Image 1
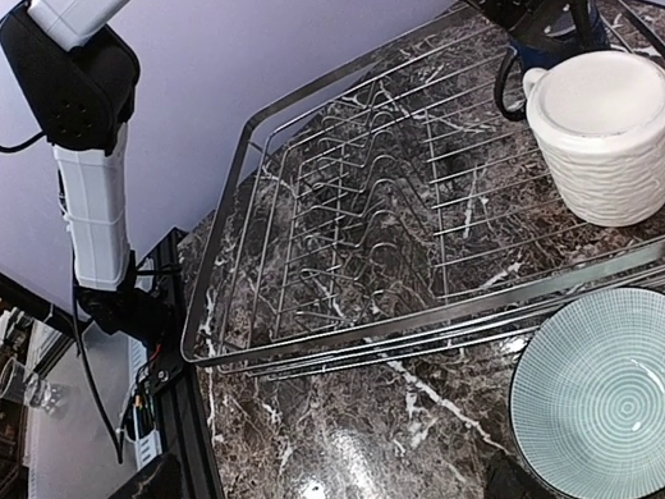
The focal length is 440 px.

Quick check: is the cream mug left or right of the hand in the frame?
right
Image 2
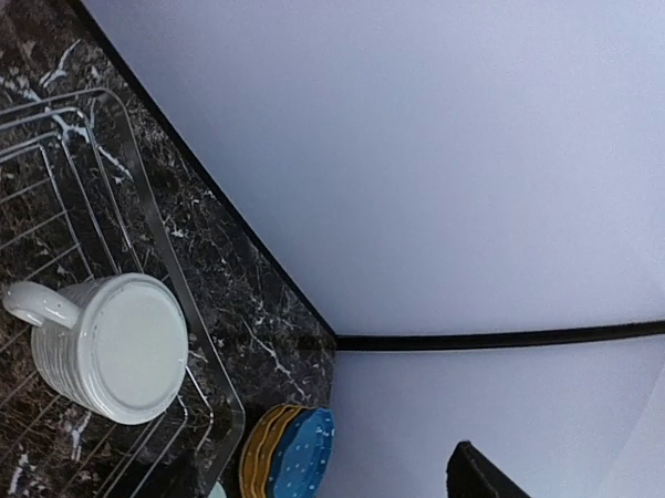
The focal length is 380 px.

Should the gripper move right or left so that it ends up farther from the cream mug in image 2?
right
